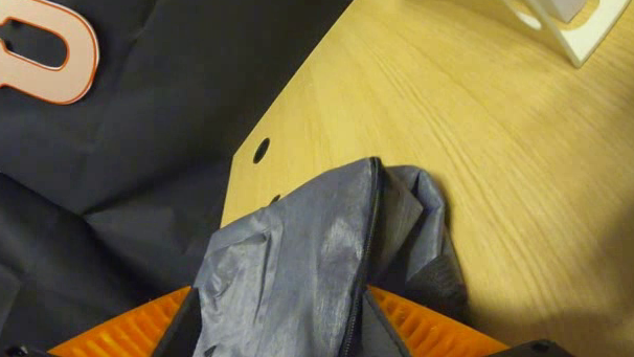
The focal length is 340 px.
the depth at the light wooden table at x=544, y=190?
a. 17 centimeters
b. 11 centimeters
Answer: a.
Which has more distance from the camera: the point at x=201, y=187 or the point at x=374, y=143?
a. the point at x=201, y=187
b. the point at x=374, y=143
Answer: a.
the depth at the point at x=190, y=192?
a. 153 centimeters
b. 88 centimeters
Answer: b.
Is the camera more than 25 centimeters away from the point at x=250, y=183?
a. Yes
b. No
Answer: a.
